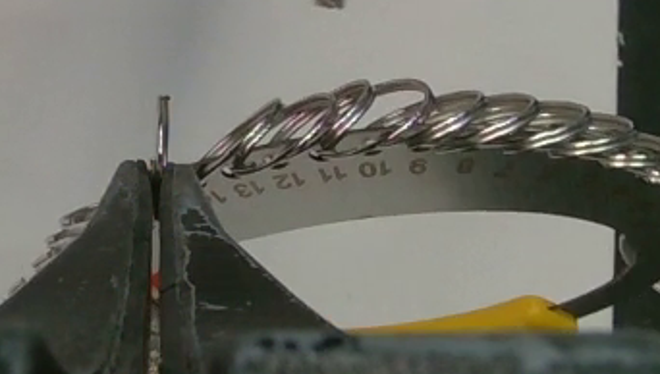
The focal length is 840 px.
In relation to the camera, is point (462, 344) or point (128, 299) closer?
point (462, 344)

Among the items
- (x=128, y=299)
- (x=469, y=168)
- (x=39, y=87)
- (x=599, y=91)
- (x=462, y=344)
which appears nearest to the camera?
(x=462, y=344)

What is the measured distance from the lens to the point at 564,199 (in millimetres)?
158

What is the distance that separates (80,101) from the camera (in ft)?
1.330

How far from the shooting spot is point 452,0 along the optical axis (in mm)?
377

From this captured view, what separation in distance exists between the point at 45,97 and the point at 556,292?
10.11 inches

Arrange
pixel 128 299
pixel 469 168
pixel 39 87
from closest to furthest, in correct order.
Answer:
pixel 128 299 < pixel 469 168 < pixel 39 87

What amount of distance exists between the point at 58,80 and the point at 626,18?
0.869 ft

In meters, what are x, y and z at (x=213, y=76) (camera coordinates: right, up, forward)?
(-0.056, 0.053, 0.392)

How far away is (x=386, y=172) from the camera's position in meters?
0.153

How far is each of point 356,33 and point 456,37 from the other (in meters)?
0.044

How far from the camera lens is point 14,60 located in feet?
1.407

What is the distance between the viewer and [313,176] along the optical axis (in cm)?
15.3

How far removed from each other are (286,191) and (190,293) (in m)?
0.069

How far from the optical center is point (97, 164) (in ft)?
1.269

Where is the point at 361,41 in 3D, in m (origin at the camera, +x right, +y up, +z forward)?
(0.013, 0.066, 0.379)

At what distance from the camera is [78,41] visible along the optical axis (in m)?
0.423

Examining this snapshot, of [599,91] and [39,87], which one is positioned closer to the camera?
[599,91]

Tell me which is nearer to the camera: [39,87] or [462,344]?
[462,344]

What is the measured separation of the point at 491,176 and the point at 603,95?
20.8 cm

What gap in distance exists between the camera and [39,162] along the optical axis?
1.301ft

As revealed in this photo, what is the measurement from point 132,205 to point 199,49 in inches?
11.65

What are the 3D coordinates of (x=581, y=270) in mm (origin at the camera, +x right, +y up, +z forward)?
(85, -28, 319)
